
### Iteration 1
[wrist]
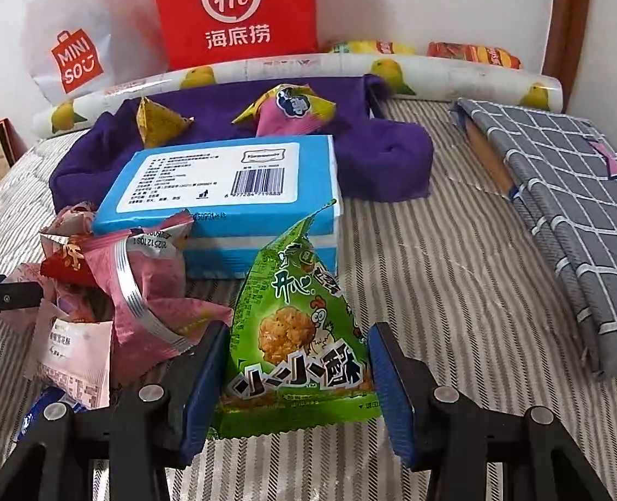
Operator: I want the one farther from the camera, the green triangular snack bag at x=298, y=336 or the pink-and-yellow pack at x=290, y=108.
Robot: the pink-and-yellow pack
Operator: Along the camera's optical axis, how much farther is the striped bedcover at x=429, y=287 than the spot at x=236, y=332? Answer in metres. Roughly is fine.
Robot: 0.10 m
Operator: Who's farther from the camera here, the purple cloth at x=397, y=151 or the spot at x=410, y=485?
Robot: the purple cloth at x=397, y=151

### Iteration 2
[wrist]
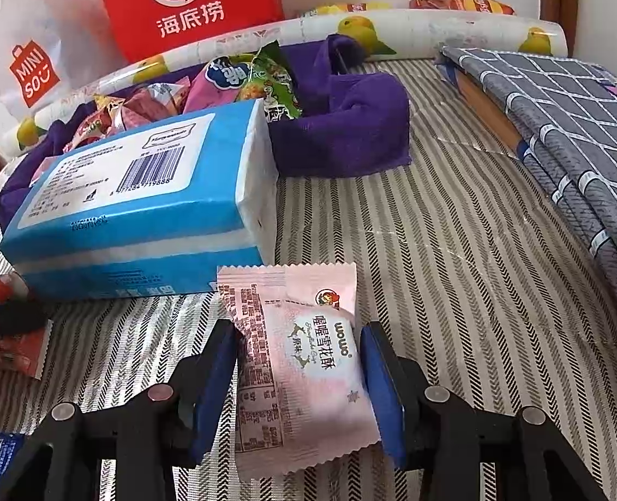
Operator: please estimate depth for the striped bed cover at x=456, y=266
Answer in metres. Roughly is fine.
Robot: 0.15 m
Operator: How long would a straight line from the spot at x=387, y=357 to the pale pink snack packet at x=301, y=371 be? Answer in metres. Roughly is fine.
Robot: 0.03 m
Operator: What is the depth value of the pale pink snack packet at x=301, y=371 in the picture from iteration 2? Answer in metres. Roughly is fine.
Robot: 0.10 m

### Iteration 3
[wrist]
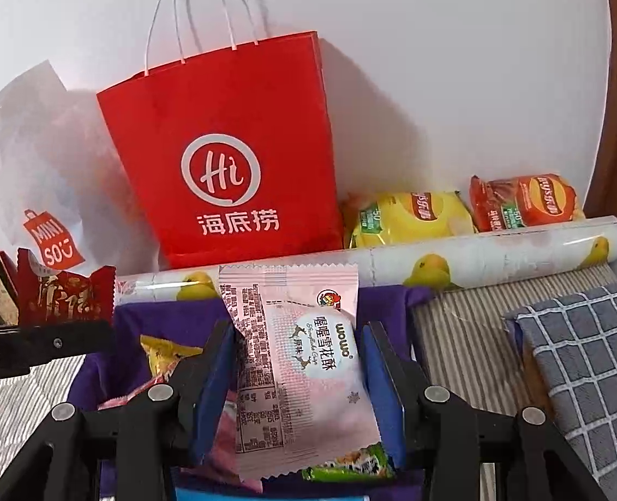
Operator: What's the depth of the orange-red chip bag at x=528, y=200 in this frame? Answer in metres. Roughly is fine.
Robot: 0.39 m
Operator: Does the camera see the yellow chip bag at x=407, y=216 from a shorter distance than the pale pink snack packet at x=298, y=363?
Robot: no
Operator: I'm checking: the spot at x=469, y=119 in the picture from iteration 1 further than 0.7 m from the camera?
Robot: no
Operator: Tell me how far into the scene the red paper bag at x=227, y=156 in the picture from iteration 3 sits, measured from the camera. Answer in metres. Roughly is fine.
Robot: 0.32 m
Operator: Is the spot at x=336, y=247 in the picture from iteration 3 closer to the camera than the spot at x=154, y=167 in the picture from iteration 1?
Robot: no
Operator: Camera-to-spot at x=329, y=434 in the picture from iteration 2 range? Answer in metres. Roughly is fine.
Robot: 0.10 m
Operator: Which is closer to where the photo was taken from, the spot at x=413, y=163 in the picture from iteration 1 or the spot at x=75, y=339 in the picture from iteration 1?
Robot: the spot at x=75, y=339 in the picture from iteration 1
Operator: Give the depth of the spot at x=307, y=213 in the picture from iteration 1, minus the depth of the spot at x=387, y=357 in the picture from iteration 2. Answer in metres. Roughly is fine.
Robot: 0.08 m
